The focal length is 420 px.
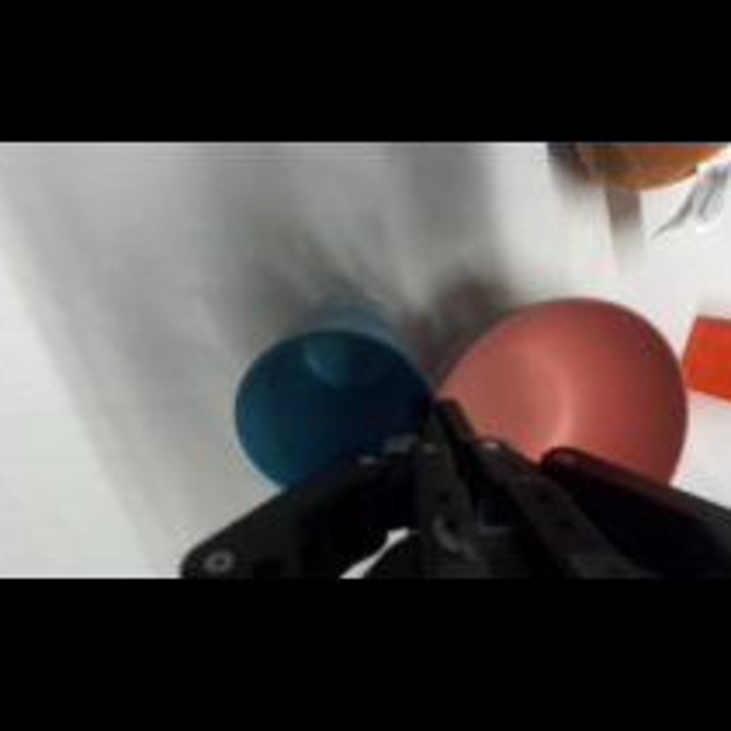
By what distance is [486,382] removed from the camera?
0.957 ft

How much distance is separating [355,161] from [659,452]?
0.874 ft

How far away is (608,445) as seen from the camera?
295mm

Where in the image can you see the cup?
[323, 407]

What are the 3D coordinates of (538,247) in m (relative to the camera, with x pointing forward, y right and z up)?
(0.281, 0.116, 0.079)

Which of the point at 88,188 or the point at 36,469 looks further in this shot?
the point at 36,469

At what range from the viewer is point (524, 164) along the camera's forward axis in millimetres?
267

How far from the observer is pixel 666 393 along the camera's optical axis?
0.261m

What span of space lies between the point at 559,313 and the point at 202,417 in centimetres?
22.5

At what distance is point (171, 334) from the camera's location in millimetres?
247

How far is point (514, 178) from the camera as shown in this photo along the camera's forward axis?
26.8 cm

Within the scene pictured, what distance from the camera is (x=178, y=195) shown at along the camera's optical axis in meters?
0.232

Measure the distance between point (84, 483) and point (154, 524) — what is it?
1.93 inches

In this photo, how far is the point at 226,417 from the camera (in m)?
0.264

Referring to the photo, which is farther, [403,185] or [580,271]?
[580,271]

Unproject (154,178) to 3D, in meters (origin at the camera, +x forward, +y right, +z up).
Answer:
(0.228, -0.115, 0.102)

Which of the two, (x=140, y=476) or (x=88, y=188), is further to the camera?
(x=140, y=476)

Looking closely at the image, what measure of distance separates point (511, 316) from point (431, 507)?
0.167 m
